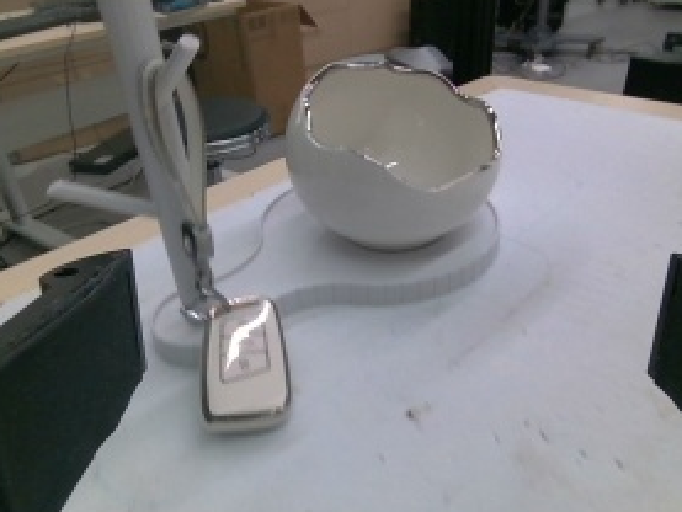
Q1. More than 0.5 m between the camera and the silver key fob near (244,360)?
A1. Nope.

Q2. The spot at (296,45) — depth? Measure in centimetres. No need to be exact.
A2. Roughly 225 cm.

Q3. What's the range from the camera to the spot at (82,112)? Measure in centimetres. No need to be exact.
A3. Roughly 184 cm.

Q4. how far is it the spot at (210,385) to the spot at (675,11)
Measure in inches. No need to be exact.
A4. Roughly 208 in.

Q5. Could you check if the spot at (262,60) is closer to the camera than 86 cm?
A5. Nope.

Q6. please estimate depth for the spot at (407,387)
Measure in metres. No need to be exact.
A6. Roughly 0.26 m.

